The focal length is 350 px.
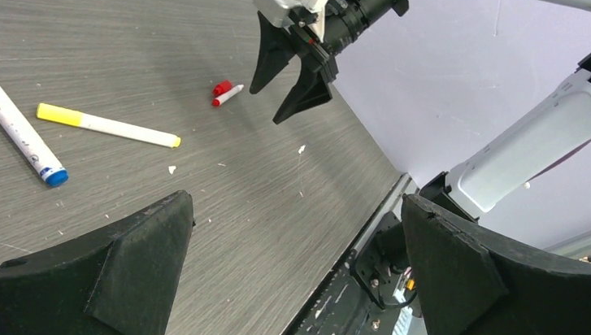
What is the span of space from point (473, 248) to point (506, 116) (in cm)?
70.0

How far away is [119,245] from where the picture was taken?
90 mm

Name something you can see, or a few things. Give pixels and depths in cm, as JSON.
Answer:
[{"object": "yellow pen", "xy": [109, 125], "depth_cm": 31.6}, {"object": "blue pen", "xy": [6, 116], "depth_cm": 25.6}]

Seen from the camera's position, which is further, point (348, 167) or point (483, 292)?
point (348, 167)

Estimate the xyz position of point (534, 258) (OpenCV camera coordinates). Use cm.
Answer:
(5.2, 2.0, 7.5)

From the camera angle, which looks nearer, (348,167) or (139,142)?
(139,142)

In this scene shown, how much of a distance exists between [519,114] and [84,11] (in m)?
0.720

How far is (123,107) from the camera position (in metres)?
0.348

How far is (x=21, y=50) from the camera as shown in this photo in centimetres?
30.6

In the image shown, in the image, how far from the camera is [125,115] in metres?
0.346

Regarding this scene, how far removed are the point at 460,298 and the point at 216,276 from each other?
26.3 cm

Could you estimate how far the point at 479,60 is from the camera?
0.664 metres

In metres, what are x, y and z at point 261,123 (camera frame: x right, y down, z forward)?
(-0.049, -0.064, 0.504)

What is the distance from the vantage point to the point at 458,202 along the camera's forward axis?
43.1 centimetres

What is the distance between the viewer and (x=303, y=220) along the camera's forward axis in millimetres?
450

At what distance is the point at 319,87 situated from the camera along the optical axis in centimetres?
41.6

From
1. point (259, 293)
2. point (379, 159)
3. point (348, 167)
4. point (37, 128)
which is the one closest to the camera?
point (37, 128)

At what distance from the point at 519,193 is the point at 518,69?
9.67 inches
